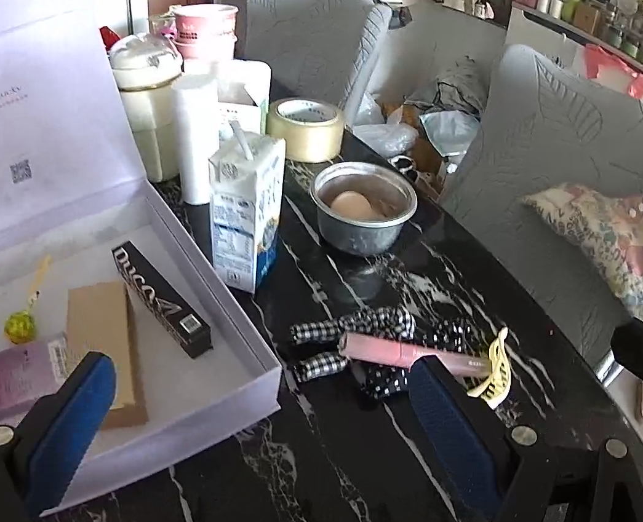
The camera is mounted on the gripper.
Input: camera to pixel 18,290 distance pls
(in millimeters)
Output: ~257 millimeters
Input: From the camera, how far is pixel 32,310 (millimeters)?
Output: ~249 millimeters
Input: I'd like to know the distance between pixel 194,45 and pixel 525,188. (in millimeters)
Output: ~497 millimeters
